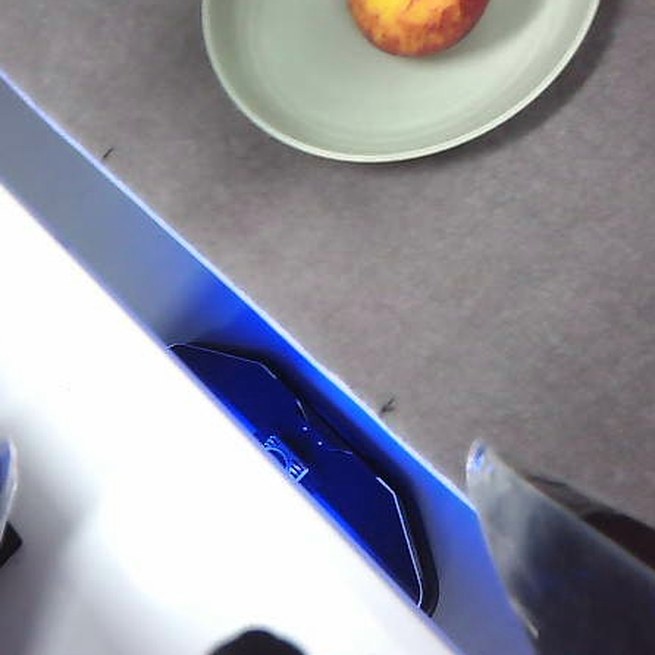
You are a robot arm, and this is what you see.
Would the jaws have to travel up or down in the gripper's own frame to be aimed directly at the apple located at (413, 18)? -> In the gripper's own frame, the vertical direction toward the apple located at (413, 18) is up.
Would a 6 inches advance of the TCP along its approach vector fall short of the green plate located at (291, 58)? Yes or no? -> Yes
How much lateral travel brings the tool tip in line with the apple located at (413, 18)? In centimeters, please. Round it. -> The sideways correction needed to align the end effector with the apple located at (413, 18) is 8 centimeters to the right.
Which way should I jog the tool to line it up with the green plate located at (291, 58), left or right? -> The lateral correction needed for the green plate located at (291, 58) is to the right.
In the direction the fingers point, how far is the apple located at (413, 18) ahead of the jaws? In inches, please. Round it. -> Moving straight along its axis, the tool tip reaches the level of the apple located at (413, 18) after 9 inches.
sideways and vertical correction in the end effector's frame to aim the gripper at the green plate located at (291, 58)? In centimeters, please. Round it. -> To line the gripper up with the green plate located at (291, 58) in its own frame, it should move 3 centimeters to the right and 8 centimeters up.
